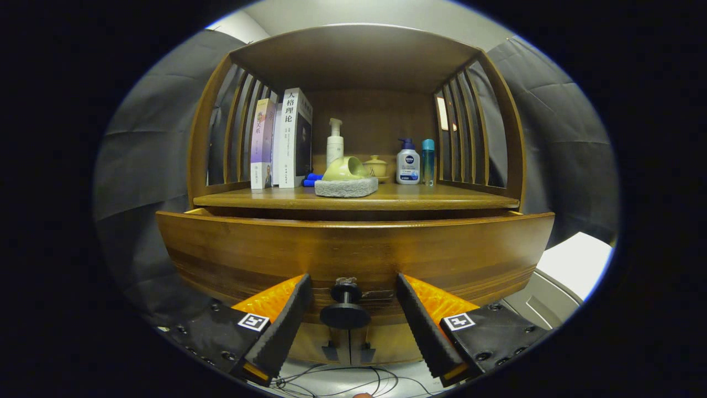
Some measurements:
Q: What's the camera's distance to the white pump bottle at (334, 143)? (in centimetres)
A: Roughly 41.9 centimetres.
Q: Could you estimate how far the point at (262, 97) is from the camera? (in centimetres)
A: Its depth is about 37.0 centimetres.
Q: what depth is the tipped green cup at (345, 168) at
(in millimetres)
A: Approximately 227 millimetres.
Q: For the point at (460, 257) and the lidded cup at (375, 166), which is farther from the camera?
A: The lidded cup at (375, 166) is more distant.
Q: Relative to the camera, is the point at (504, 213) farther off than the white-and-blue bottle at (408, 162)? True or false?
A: false
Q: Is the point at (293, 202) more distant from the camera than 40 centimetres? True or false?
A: false
